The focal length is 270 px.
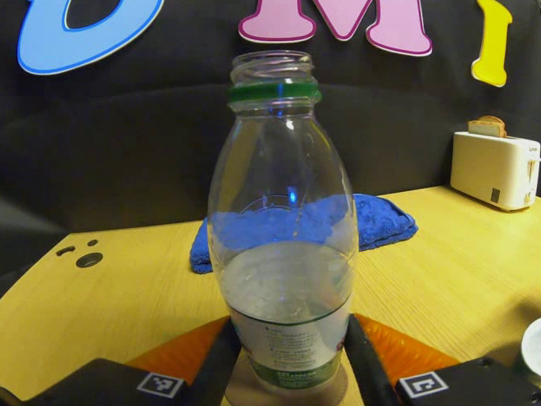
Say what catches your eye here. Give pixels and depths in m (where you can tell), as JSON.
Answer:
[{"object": "clear water bottle", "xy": [284, 227]}, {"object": "round brown coaster", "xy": [285, 399], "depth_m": 0.144}]

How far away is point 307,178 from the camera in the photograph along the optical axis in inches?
3.48

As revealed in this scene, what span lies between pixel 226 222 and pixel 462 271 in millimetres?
315

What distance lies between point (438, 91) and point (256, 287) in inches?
22.11

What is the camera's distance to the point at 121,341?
0.21m

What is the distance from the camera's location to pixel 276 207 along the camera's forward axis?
3.47 inches

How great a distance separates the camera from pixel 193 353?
10.0 centimetres

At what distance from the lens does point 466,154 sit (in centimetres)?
48.0

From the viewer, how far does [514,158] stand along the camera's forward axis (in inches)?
13.60

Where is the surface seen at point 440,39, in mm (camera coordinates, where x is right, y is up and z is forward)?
(332, 380, 352)

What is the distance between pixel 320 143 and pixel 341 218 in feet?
0.10

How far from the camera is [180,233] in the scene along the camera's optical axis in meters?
0.44

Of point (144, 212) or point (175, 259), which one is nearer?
point (175, 259)

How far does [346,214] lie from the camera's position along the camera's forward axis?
0.10 meters

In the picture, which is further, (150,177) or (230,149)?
(150,177)

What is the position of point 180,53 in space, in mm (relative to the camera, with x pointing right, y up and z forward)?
(-135, 239, 308)

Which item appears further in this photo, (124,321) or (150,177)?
(150,177)

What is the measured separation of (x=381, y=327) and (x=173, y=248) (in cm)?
35.1
